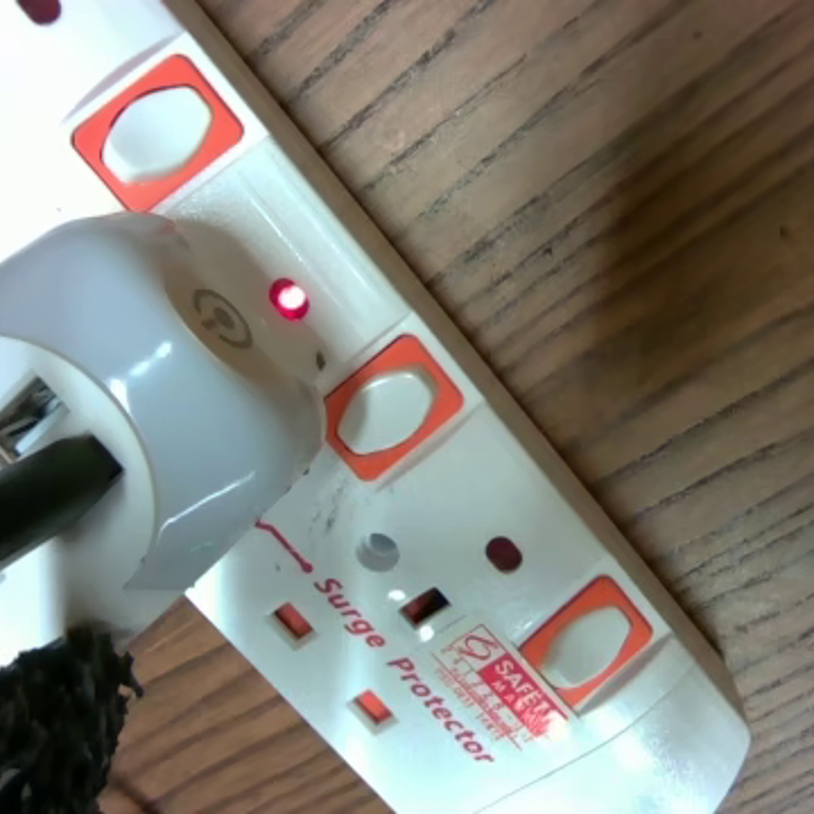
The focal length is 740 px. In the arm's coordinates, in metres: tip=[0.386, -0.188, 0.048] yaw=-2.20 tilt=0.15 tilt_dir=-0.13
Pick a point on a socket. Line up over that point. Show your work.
Socket: pixel (448, 543)
Going straight down, the gripper lands at: (497, 556)
Offset right in the picture: about -0.008 m
Offset up in the picture: about 0.003 m
Picture right, in the arm's axes = (cos(yaw), sin(yaw)) = (cos(-2.20), sin(-2.20)) = (-0.589, -0.808)
Picture up, in the arm's axes = (-sin(yaw), cos(yaw)) = (0.808, -0.589)
Move = offset right * picture right + offset up * picture up = -0.008 * (-0.589, -0.808) + 0.003 * (0.808, -0.589) = (0.007, 0.005) m
Target = tip + move = (0.386, -0.188) + (0.007, 0.005) = (0.393, -0.183) m
Distance to move = sqrt(0.007^2 + 0.005^2) = 0.009 m
Already lined up (within 0.02 m)? 0.009 < 0.02, so yes
